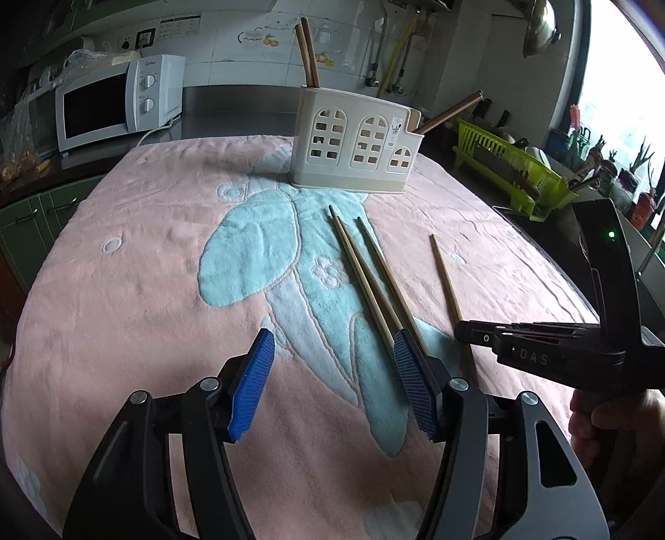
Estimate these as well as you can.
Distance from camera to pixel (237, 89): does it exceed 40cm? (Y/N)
Y.
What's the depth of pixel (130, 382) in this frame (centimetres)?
11.4cm.
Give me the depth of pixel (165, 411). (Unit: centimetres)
6.2cm.
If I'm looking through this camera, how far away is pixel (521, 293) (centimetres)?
28.0cm.
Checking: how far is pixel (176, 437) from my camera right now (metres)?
0.103m.
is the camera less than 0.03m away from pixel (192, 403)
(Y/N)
N.
